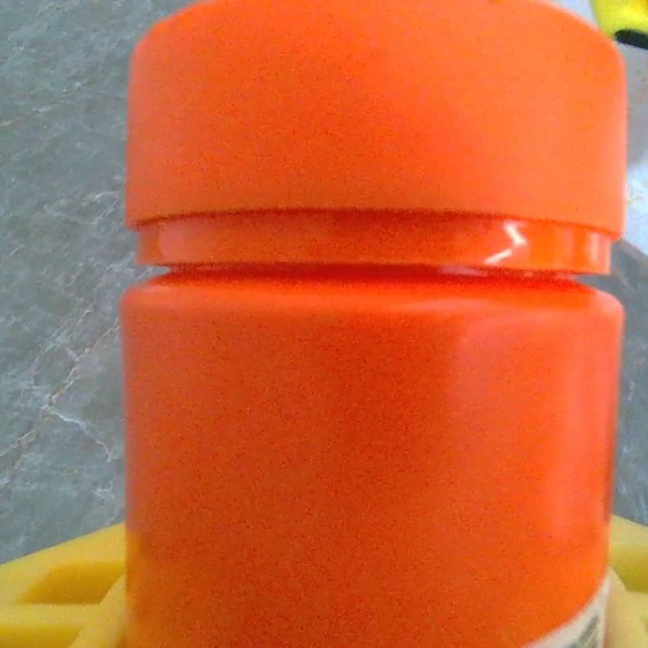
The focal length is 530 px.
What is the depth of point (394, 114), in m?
0.045
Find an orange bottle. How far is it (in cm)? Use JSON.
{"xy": [375, 185], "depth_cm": 4.6}
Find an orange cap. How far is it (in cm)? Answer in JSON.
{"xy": [417, 108], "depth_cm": 4.5}
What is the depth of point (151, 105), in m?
0.053
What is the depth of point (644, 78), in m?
0.536
